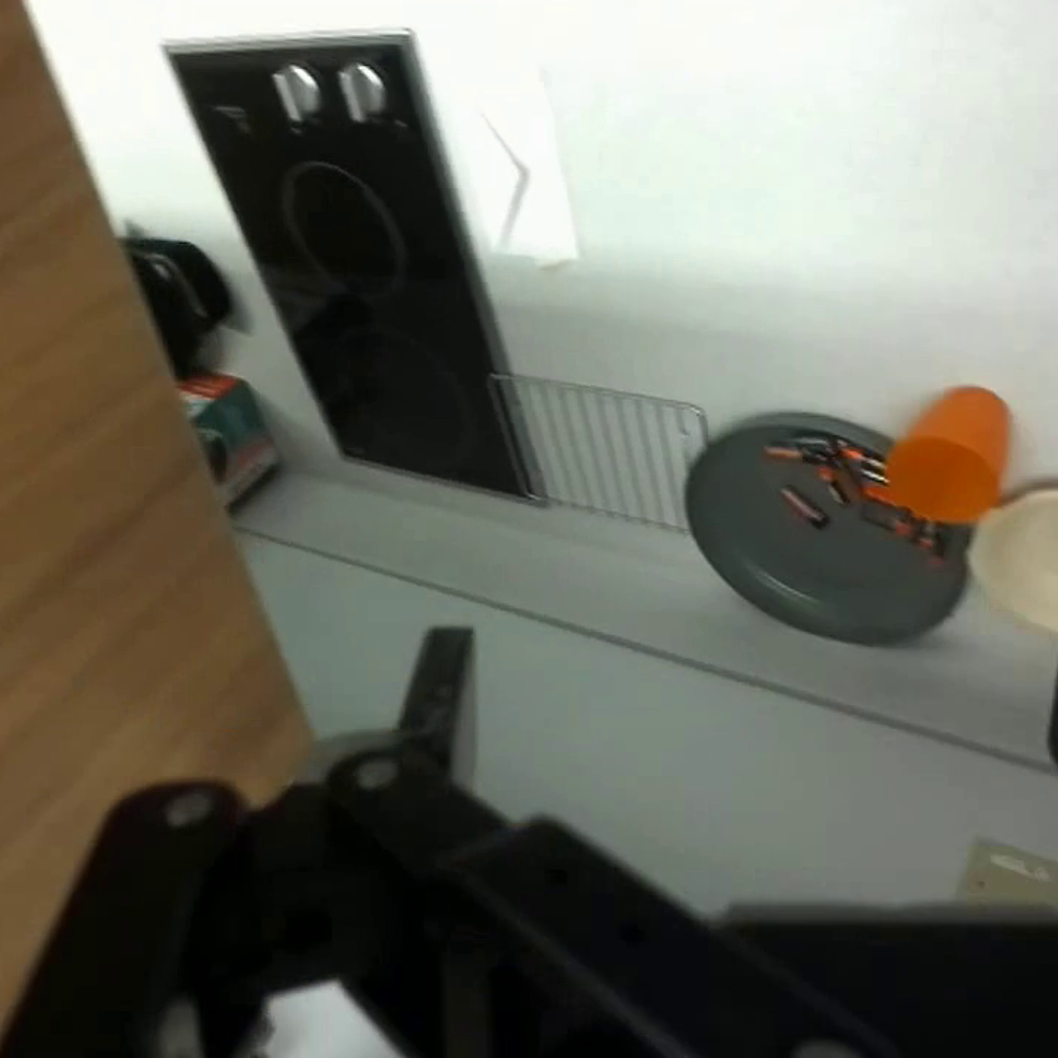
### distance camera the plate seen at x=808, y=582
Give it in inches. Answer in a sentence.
The camera sees the plate seen at x=808, y=582 at a depth of 39.0in.

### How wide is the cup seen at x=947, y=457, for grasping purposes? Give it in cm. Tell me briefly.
The cup seen at x=947, y=457 is roughly 7.1cm across.

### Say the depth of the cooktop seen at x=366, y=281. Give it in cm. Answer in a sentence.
From the lens, the cooktop seen at x=366, y=281 is about 107.1cm away.

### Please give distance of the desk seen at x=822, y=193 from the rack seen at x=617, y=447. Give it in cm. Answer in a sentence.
The distance separating the desk seen at x=822, y=193 and the rack seen at x=617, y=447 is roughly 35.3cm.

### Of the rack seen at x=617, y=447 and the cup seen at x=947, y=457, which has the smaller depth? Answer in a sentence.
Between the rack seen at x=617, y=447 and the cup seen at x=947, y=457, the one that comes first in depth is the cup.

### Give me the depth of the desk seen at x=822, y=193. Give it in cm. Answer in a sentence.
The estimated depth of the desk seen at x=822, y=193 from the camera is 74.6cm.

